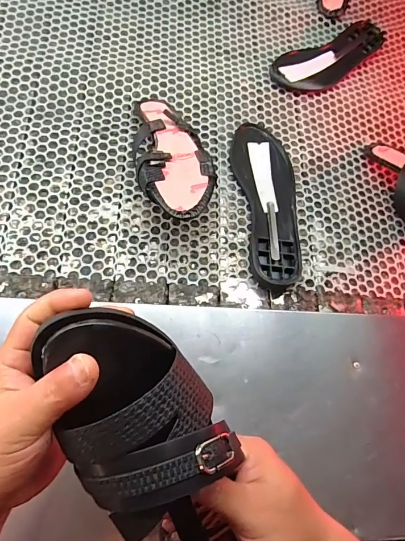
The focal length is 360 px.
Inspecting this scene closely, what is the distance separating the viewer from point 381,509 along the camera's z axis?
1.241 ft

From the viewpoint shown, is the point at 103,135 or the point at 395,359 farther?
the point at 103,135

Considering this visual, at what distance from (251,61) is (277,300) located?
0.397 m

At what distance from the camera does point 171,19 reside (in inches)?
23.35

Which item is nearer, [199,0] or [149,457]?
[149,457]

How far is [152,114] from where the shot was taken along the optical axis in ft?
1.601

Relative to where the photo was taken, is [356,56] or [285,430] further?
[356,56]

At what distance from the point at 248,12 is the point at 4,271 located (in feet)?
1.896

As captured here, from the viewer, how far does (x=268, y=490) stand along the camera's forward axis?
0.268 meters

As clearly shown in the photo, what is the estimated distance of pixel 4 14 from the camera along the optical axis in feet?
1.764

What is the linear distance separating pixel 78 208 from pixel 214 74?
305 millimetres

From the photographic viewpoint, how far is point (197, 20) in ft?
1.976

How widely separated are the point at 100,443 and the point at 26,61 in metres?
0.540

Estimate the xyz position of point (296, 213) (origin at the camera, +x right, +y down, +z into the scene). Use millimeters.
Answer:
(130, -79, 502)

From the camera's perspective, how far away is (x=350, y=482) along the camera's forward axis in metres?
0.385

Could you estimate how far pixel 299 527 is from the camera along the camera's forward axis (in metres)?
0.261

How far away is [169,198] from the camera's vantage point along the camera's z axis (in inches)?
15.69

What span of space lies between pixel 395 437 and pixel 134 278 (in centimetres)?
35.4

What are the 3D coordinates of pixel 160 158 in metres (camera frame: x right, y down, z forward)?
(-0.049, -0.132, 0.426)

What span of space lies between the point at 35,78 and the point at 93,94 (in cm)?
8.0

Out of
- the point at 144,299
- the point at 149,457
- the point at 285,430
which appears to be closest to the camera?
the point at 149,457

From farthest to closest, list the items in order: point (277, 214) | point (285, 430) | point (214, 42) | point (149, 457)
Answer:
point (214, 42), point (277, 214), point (285, 430), point (149, 457)

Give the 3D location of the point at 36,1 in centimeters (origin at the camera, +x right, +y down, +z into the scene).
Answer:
(-25.5, -41.1, 55.6)
